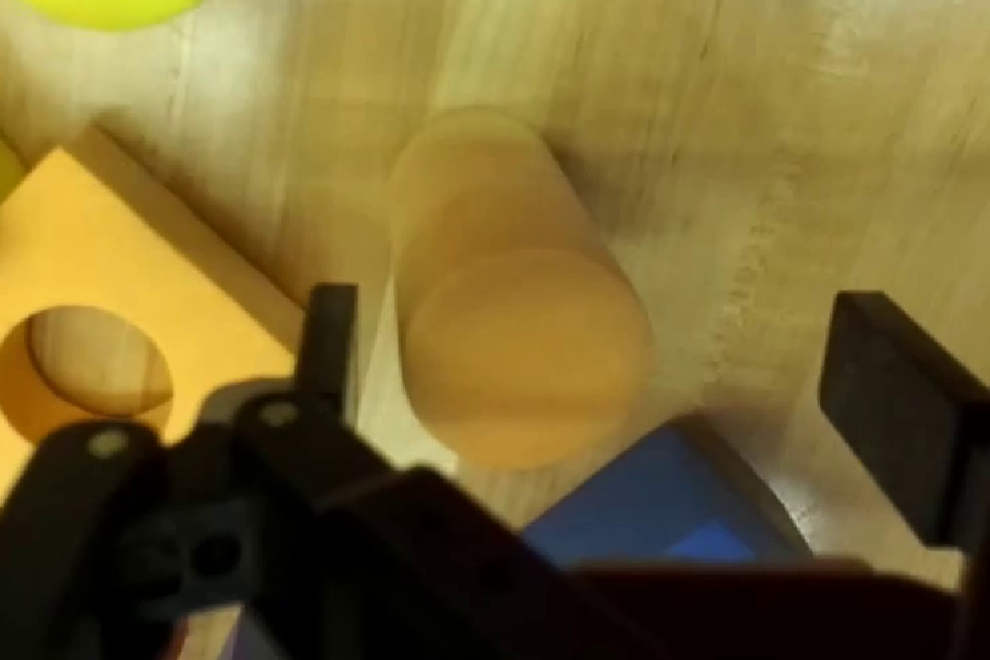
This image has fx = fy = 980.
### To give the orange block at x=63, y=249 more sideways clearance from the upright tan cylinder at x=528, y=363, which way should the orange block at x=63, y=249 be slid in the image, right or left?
left

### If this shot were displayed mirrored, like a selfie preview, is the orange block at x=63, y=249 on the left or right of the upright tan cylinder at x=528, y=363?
right

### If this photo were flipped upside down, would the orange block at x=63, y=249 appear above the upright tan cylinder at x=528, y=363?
no

